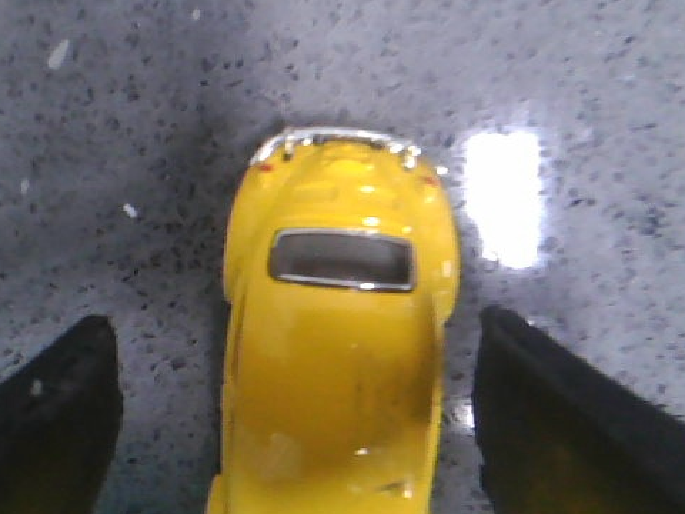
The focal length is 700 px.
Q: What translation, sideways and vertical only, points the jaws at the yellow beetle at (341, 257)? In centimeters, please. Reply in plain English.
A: Move 0.9cm right and 2.0cm up to align with the yellow beetle at (341, 257).
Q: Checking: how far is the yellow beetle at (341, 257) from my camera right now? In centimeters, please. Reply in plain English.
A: It's 12.1cm away.
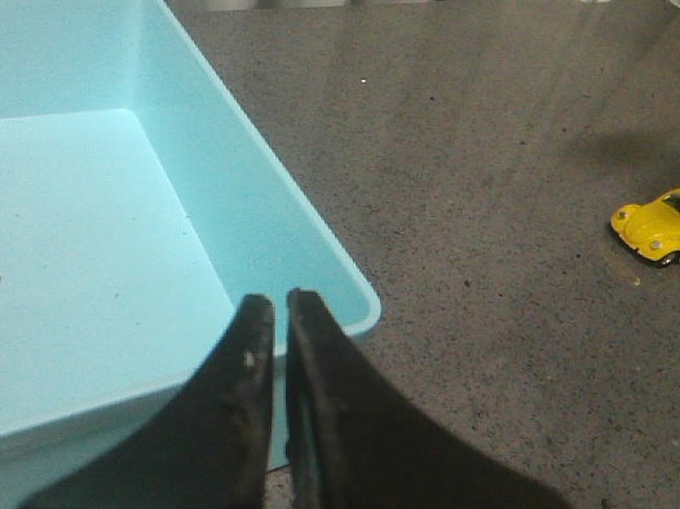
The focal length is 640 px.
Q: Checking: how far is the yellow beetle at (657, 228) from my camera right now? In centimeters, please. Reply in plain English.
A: It's 44.8cm away.
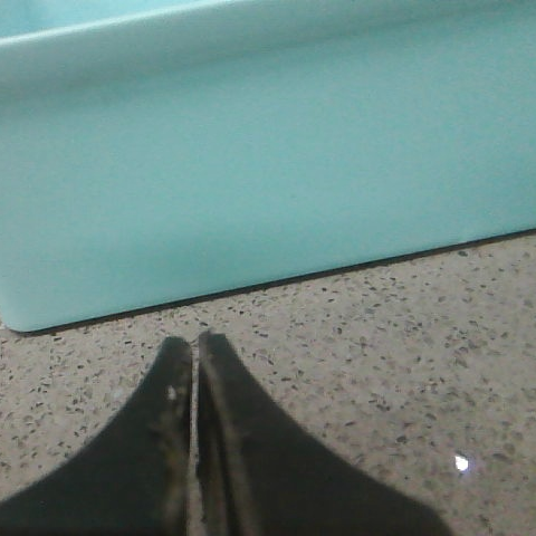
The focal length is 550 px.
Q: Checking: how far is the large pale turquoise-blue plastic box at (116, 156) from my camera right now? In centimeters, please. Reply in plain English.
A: It's 15.5cm away.
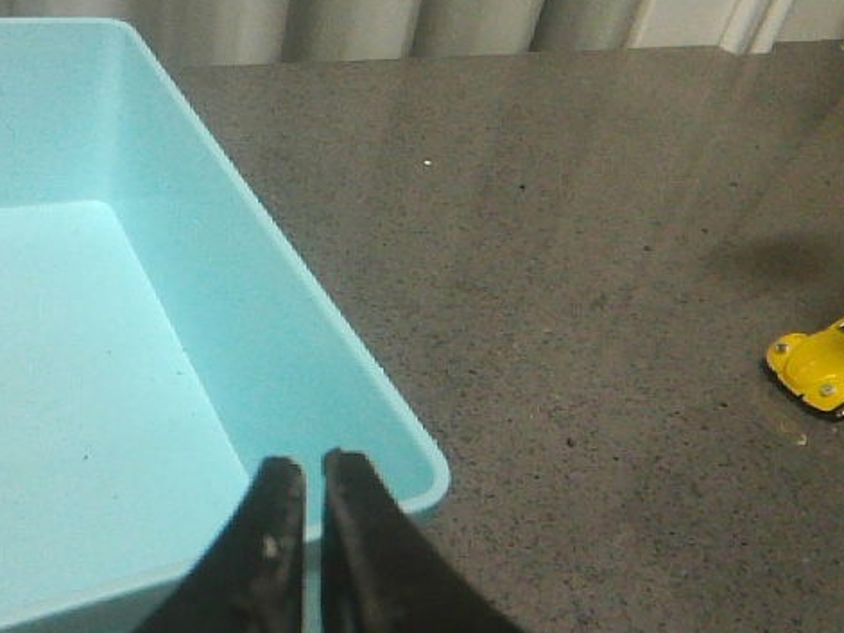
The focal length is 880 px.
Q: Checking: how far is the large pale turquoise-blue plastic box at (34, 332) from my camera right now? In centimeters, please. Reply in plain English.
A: It's 38.3cm away.
